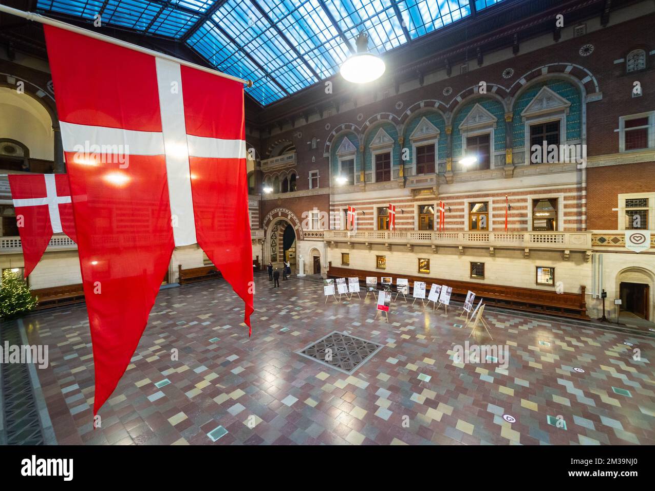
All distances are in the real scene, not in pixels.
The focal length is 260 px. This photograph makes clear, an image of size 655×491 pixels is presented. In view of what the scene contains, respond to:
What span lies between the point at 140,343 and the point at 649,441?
15855 millimetres

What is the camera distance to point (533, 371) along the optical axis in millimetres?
8847

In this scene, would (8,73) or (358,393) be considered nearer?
(358,393)

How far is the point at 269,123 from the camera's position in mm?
29062

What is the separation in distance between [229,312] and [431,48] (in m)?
22.2

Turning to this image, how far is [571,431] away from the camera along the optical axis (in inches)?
248

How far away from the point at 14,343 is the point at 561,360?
21727mm

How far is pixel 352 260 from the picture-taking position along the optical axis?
23.3m

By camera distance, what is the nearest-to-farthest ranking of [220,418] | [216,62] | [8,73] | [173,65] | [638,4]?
1. [173,65]
2. [220,418]
3. [638,4]
4. [8,73]
5. [216,62]

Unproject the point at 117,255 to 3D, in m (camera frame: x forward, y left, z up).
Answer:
(3.14, 2.47, -0.12)

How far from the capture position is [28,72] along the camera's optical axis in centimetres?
1768

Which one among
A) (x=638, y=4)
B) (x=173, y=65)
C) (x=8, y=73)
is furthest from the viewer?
(x=8, y=73)

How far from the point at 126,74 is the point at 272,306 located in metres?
14.1

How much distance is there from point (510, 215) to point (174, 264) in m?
26.2

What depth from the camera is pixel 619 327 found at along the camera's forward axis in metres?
12.4

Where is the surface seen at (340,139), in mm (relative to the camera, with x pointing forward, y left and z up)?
(24662, -1217, 9922)

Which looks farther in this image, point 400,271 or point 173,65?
point 400,271

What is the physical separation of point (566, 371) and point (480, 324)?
449cm

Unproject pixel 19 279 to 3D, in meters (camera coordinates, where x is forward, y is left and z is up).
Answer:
(15.00, 17.33, -1.92)

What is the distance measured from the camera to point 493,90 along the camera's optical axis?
17.2 meters

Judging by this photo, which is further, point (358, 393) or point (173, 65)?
point (358, 393)

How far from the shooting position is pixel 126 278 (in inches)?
125

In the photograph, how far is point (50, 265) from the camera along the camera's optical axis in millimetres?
17559
